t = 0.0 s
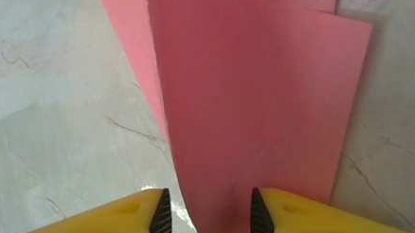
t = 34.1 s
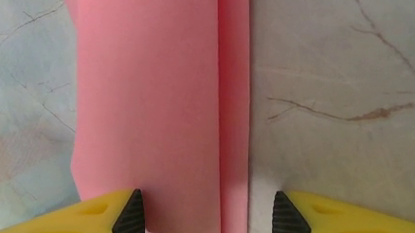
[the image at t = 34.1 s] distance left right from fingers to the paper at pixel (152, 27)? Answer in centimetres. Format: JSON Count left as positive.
{"left_cm": 1.4}
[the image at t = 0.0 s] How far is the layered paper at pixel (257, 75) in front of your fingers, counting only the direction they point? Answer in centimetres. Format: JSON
{"answer_cm": 0.9}
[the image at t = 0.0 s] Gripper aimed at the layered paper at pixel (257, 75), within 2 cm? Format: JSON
{"answer": false}
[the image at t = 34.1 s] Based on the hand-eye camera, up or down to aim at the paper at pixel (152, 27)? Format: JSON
{"answer": "up"}
